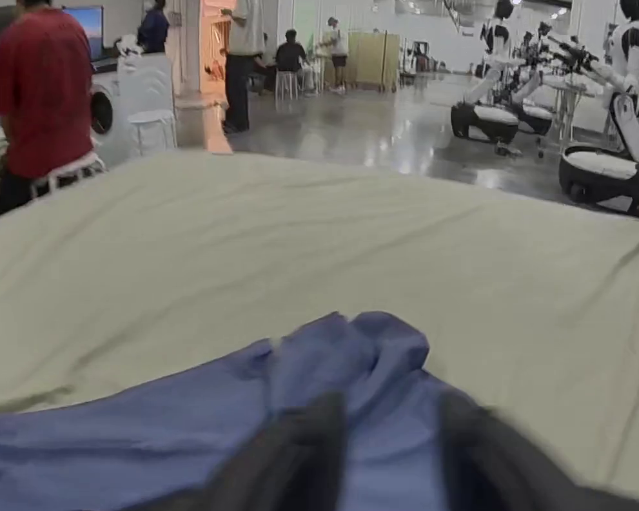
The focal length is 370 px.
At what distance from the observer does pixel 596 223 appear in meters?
0.682

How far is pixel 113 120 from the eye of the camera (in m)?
2.335

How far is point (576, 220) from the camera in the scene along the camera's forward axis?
0.698m

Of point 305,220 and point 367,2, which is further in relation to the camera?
point 367,2

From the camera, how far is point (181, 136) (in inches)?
145.26

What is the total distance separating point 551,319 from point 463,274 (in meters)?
0.149

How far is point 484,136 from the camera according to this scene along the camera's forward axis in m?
3.376

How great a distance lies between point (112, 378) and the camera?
35.2 centimetres

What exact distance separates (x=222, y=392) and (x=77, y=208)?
2.282 feet

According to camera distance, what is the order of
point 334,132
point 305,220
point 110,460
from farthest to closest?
point 334,132 → point 305,220 → point 110,460

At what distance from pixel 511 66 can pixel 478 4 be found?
4693 millimetres

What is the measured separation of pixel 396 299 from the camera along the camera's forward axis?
471 mm

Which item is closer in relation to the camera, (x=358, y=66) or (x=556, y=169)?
(x=556, y=169)

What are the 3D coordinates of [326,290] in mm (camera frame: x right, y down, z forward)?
(9, 47, 490)

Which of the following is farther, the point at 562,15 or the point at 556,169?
the point at 562,15

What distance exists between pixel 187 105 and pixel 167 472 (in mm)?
6442

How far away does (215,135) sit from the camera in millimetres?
3655

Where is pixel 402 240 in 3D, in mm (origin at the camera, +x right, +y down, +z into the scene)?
(140, -25, 614)

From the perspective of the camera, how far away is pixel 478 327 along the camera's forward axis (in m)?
0.413

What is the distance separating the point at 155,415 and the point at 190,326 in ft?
0.430

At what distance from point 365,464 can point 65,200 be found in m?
0.945

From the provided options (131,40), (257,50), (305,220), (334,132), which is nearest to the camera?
(305,220)

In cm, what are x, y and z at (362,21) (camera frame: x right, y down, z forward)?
(74.9, -505.4, 687.1)
